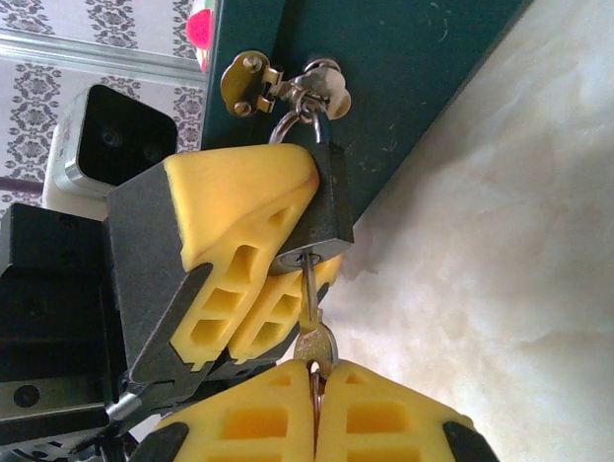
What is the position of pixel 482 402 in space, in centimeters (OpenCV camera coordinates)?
(5.3, 5.2, 11.6)

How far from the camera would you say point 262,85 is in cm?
10.8

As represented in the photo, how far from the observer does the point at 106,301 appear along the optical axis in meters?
0.123

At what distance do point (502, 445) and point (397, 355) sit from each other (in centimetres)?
5.6

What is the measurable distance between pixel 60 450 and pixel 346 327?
13.4cm

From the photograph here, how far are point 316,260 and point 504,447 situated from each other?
7.6 cm

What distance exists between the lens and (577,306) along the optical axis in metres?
0.090

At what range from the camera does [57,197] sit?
15.3 cm

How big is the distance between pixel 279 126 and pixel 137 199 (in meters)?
0.045

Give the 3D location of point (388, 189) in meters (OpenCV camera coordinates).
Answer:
(0.037, -0.019, 0.174)

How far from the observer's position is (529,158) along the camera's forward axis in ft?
0.341

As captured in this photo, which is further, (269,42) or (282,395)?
(269,42)

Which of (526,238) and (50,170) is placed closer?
(526,238)

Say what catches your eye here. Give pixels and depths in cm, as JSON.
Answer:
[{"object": "blue painted tin", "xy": [407, 72], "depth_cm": 11.8}, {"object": "dark grey padlock", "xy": [328, 205], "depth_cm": 9.6}, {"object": "small silvery key", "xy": [310, 304], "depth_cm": 9.9}]

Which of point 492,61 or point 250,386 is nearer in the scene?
point 250,386

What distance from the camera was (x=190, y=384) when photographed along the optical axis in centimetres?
11.2

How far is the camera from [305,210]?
99mm

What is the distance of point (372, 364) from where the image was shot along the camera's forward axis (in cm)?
18.2
